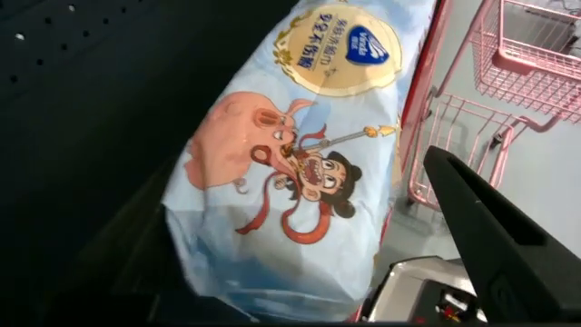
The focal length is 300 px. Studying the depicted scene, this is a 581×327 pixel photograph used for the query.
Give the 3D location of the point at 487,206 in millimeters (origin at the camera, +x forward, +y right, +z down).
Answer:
(93, 63, 12)

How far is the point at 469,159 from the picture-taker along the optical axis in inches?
51.05

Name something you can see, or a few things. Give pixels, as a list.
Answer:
- pink wire cart (536, 63)

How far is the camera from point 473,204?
0.307ft

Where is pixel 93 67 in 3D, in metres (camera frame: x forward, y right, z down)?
(0.289, -0.187, -0.099)

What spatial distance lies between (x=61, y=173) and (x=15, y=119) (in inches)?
2.85

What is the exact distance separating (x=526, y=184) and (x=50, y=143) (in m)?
1.62

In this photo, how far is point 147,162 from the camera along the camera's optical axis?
0.24m

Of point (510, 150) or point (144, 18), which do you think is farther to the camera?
point (510, 150)

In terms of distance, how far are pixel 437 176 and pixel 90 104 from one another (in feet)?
0.93

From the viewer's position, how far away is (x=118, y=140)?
0.25 m

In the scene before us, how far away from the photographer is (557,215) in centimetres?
121.5

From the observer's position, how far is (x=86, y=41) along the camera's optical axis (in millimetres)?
286

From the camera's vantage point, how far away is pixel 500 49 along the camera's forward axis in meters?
0.69

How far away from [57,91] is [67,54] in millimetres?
37

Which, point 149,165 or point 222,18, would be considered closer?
point 149,165

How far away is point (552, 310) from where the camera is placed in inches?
2.56

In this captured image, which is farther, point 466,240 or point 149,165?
point 149,165
